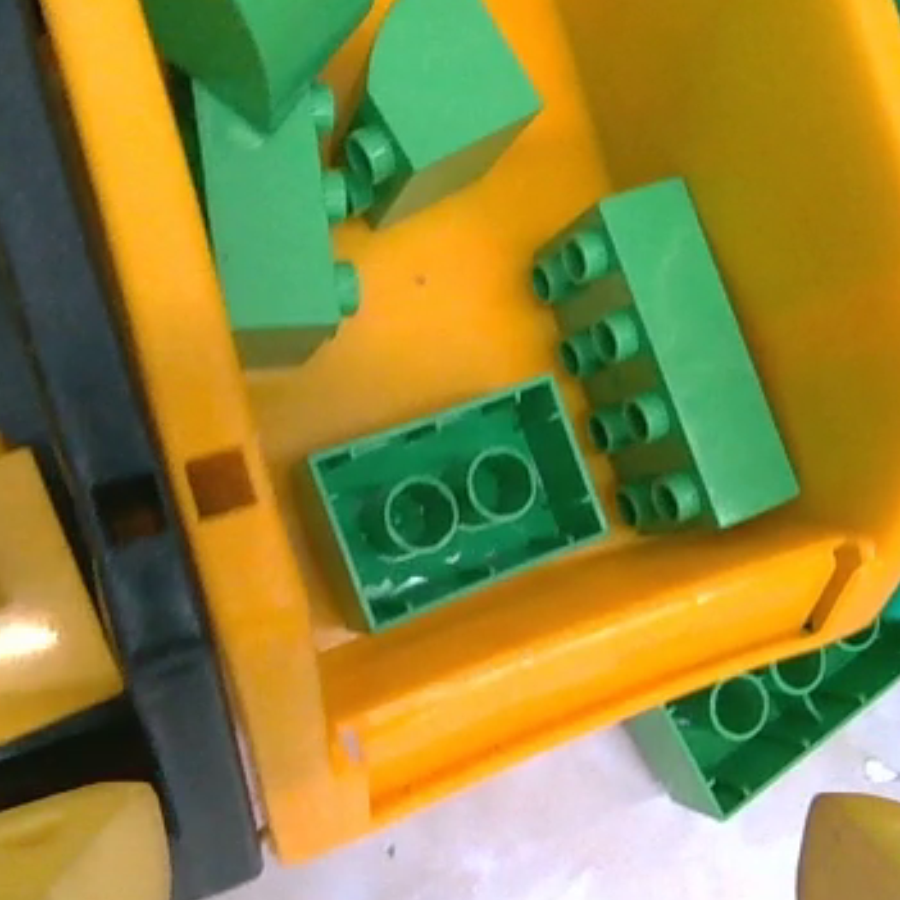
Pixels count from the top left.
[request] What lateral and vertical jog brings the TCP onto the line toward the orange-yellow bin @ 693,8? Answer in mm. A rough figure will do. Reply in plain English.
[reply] Needs 38 millimetres to the right and 68 millimetres up to point at the orange-yellow bin.
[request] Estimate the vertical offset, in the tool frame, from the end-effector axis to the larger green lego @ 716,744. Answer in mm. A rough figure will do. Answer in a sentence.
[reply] The gripper's vertical error to the larger green lego @ 716,744, expressed in its own frame, is 65 millimetres down.
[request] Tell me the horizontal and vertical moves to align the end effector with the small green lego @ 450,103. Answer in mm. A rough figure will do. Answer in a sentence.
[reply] Shift it 6 millimetres to the left and 53 millimetres up.
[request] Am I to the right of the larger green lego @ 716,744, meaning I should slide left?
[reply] Nope.
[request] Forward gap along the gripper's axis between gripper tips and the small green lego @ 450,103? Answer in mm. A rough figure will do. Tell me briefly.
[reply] 116 millimetres.
